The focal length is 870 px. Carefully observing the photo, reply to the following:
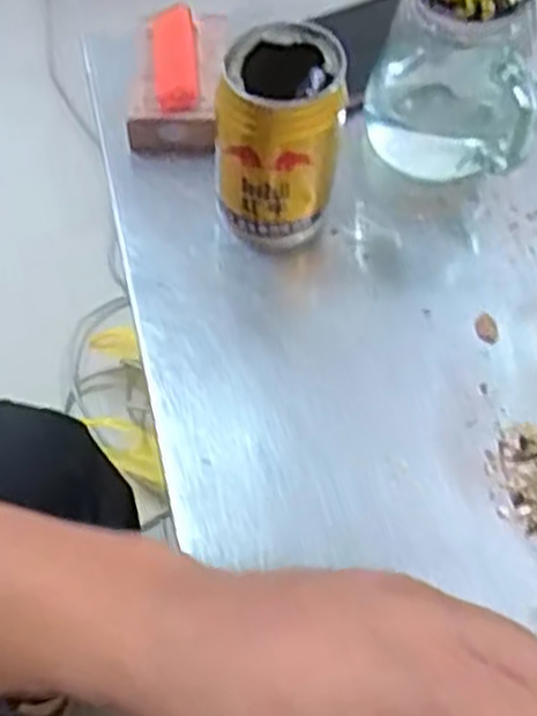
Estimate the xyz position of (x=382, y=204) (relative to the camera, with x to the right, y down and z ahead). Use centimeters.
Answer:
(6.3, -8.4, 52.0)

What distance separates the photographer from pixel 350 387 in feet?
1.499

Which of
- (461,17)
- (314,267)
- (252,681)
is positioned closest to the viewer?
(252,681)

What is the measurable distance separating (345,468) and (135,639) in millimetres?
186

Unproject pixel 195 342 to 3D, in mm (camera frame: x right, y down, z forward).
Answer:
(-40, -8, 473)

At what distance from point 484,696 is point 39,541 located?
15.1 centimetres

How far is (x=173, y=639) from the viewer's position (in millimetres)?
265

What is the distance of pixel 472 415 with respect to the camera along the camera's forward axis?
44.6 cm

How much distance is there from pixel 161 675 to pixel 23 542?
6.7 cm

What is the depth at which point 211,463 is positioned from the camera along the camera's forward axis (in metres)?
0.425

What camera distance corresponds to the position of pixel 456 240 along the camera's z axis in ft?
1.662

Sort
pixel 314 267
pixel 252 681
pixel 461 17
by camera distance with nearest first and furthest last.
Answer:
pixel 252 681 < pixel 461 17 < pixel 314 267

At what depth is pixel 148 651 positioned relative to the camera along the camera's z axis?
0.264m

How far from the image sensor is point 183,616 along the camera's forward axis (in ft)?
0.879

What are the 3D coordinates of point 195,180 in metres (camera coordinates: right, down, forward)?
(-0.044, -0.101, 0.522)

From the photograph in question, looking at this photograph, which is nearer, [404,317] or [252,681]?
[252,681]

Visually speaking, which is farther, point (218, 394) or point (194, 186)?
point (194, 186)

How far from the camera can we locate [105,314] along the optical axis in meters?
1.318

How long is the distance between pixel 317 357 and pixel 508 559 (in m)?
0.141

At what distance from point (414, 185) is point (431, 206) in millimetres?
18

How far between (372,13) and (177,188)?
0.171m

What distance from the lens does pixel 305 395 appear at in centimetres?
45.6

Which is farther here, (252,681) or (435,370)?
(435,370)
